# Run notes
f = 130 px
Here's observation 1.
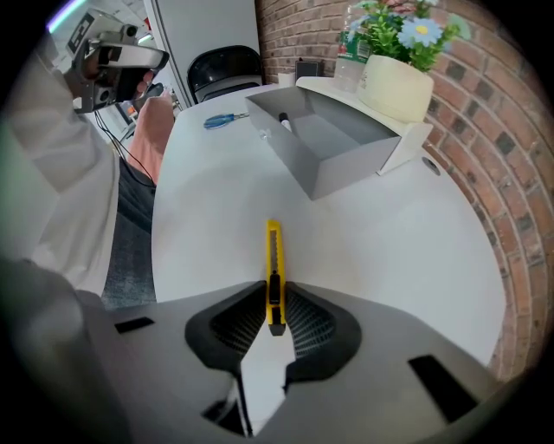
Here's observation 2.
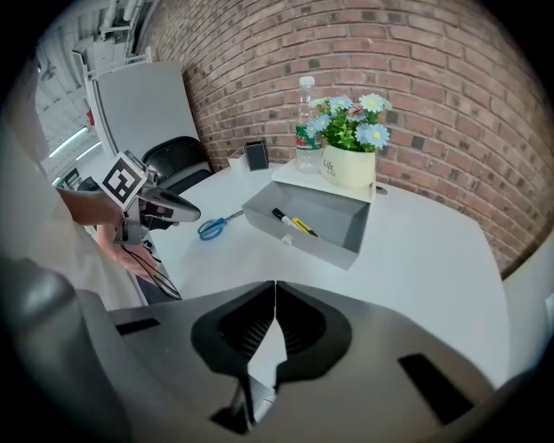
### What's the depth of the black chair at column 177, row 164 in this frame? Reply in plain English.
Close to 62.6 cm.

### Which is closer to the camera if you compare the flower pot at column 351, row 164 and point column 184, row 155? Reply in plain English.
The flower pot at column 351, row 164 is the nearer one.

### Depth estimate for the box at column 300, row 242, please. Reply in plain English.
The depth is 22.8 cm.

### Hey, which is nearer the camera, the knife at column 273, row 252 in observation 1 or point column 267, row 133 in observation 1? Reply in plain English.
Looks like the knife at column 273, row 252 in observation 1.

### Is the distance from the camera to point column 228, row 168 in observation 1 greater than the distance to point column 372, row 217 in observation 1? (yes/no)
yes

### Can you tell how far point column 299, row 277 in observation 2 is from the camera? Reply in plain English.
Somewhere near 20.6 cm.

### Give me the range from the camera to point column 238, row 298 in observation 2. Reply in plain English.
Looks like 7.5 cm.

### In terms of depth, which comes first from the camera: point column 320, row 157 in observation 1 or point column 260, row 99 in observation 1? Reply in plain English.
Point column 320, row 157 in observation 1 is closer.

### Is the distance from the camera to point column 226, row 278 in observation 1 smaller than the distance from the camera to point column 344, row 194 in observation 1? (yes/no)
yes

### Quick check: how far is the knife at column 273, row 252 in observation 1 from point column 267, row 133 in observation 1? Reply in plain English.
Roughly 16.1 cm.

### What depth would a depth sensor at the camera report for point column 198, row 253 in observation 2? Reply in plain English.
26.4 cm or so.

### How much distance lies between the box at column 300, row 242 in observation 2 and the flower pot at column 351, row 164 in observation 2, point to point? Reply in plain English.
approx 17.7 cm

